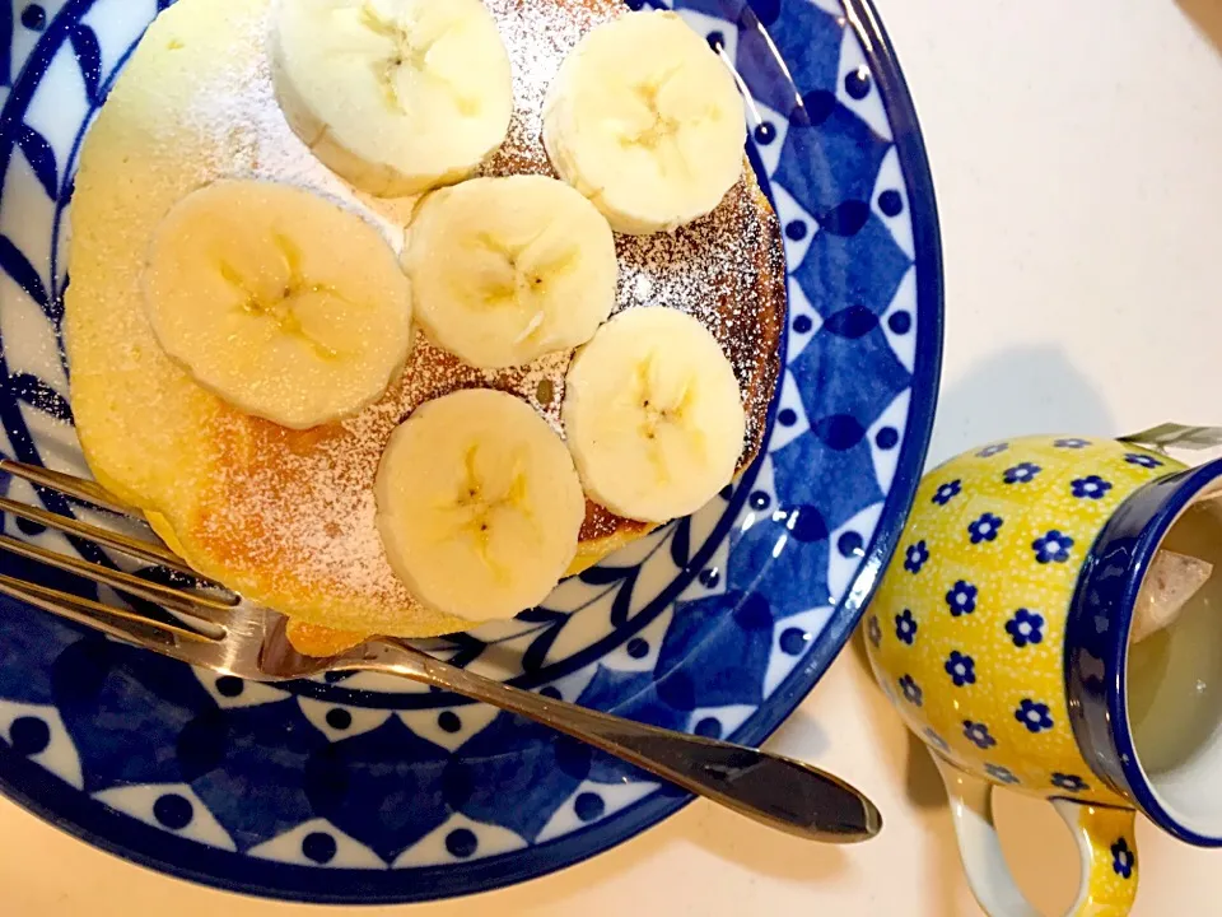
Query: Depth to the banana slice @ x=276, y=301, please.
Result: 220 mm
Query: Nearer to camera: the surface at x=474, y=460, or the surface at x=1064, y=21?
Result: the surface at x=474, y=460
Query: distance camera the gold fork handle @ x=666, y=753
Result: 248 mm
